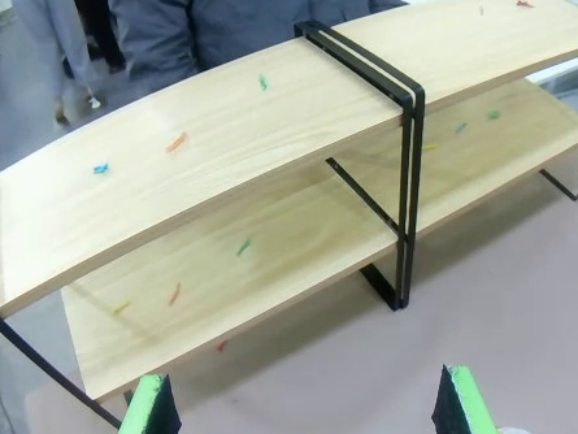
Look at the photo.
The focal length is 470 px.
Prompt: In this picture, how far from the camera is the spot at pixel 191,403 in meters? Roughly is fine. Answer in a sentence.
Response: It's about 0.60 m away.

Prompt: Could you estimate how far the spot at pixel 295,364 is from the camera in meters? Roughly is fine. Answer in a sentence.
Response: That's 0.63 m.

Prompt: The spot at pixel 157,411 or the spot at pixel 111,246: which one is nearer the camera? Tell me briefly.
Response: Going with the spot at pixel 157,411.

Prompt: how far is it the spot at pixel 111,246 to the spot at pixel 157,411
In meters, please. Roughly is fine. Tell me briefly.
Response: About 0.27 m.

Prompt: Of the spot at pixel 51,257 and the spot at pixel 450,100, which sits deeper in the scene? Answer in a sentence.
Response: The spot at pixel 450,100 lies farther out.

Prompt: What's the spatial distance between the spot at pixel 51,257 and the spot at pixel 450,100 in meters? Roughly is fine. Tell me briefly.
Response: 0.39 m

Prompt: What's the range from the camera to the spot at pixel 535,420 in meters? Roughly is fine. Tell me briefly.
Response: Maybe 0.52 m.

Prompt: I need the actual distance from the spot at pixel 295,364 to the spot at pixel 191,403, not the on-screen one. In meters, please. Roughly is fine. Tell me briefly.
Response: Around 0.15 m, point to point.

